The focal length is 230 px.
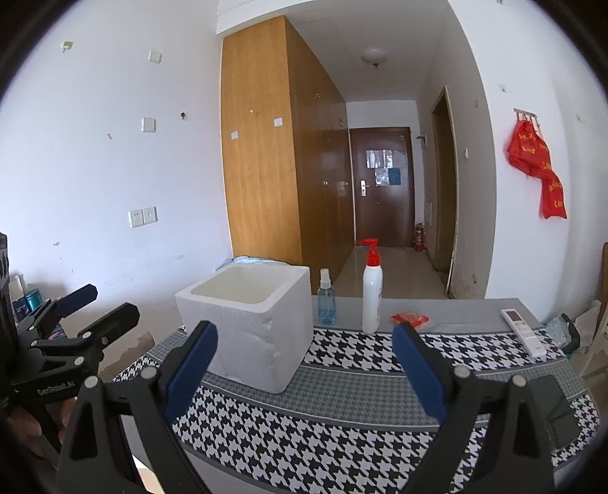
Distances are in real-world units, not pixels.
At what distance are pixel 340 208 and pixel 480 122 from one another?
78.04 inches

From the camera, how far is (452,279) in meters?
1.921

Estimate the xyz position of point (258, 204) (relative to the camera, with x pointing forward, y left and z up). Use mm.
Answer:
(1620, 329, 389)

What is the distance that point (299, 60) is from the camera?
4.573 feet

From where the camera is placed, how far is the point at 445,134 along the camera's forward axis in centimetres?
207.2

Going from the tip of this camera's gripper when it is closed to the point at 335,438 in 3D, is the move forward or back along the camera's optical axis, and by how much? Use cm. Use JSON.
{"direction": "forward", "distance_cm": 11.1}

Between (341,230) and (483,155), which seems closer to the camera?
(483,155)

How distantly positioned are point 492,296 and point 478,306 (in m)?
0.980

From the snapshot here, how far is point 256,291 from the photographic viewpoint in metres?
0.469

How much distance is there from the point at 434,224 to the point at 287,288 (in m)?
3.026

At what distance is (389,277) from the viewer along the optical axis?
2605 millimetres

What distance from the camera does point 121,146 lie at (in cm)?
81.2

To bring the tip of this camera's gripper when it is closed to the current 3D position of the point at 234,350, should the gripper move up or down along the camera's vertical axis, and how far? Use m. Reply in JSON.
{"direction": "down", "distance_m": 0.101}

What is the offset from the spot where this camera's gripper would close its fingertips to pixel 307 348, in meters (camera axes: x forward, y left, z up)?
(0.311, -0.007, -0.142)

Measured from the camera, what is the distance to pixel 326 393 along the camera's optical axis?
1.071 feet

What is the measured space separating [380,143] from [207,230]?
3.174m

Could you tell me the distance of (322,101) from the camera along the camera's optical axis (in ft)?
6.633

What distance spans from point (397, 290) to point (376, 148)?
2.460 meters

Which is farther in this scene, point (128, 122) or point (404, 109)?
point (404, 109)

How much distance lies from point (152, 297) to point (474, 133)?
7.599ft

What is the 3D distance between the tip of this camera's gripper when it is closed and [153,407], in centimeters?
9.3

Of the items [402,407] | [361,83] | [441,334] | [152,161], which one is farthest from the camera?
[361,83]

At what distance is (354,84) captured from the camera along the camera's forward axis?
2.562m

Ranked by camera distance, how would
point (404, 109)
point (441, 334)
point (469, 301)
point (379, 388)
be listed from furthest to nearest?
point (404, 109) → point (469, 301) → point (441, 334) → point (379, 388)

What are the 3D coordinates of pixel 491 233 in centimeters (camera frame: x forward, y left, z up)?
(108.2, -115.1, 15.6)

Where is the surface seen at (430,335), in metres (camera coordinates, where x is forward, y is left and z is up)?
(0.426, -0.270, -0.165)
